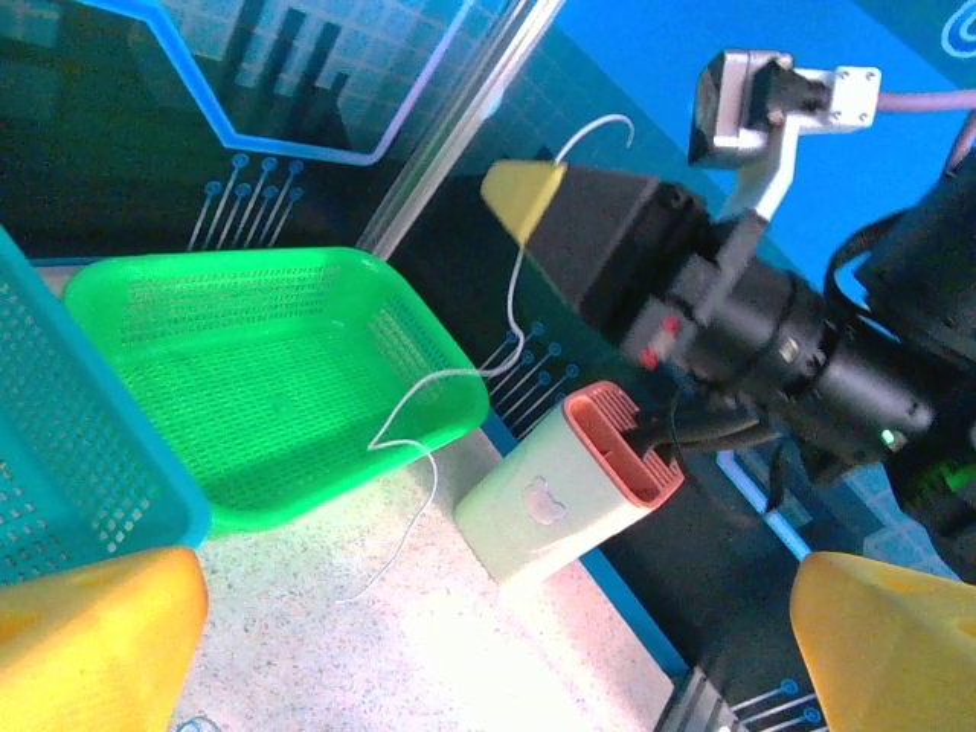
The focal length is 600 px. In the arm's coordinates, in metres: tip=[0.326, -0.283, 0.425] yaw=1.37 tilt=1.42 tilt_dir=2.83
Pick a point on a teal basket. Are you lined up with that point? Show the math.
Teal basket: at (96, 488)
Going straight down, the gripper lands: below the picture
Gap right in the picture ≈ -0.089 m
Gap up in the picture ≈ 0.218 m
Picture right, in the arm's axes = (cos(yaw), sin(yaw)) = (cos(1.37), sin(1.37)) = (0.199, 0.980)
Picture up, in the arm's axes = (-sin(yaw), cos(yaw)) = (-0.980, 0.199)
Move = gap right × picture right + gap up × picture up = -0.089 × (0.199, 0.980) + 0.218 × (-0.980, 0.199) = (-0.231, -0.044) m
Goal = tip + move = (0.326, -0.283) + (-0.231, -0.044) = (0.095, -0.327) m
Distance to move = √((-0.231)² + (-0.044)²) = 0.235 m
Lined up (within 0.02 m)? 0.235 ≥ 0.02, so no
